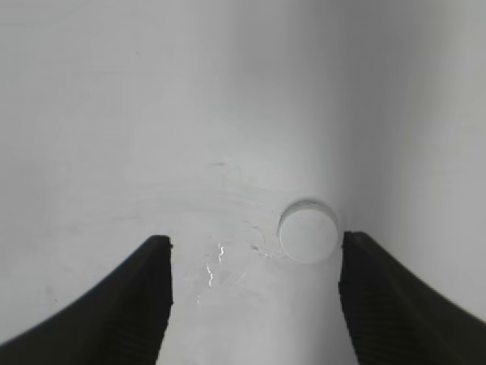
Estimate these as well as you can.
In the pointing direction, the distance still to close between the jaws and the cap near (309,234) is 120 mm.
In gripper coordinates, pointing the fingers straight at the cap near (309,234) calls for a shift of 36 mm to the right and 65 mm down.
